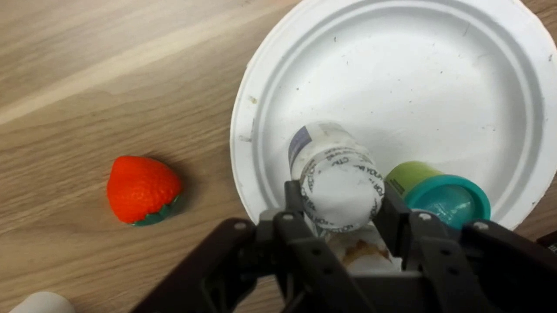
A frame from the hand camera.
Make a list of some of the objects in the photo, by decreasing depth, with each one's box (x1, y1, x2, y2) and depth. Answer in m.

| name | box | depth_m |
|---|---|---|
| white paper plate | [230, 0, 557, 229] | 0.217 |
| red toy strawberry | [107, 156, 182, 226] | 0.199 |
| green play dough container | [385, 161, 490, 229] | 0.187 |
| white round object | [301, 154, 384, 232] | 0.144 |

